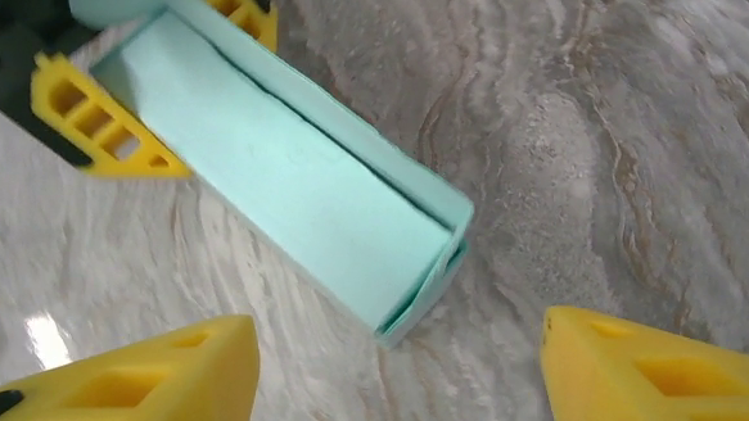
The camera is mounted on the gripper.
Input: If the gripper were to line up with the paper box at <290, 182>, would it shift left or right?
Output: Left
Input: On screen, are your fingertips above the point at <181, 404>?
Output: Yes
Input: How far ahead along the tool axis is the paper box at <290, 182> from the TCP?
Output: 3.2 in
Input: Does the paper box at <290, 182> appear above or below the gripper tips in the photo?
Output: Above
